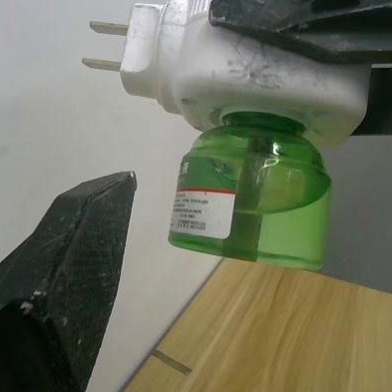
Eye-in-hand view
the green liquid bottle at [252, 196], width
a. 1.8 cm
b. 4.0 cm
b
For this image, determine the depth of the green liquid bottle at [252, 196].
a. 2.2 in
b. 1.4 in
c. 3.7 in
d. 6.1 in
c
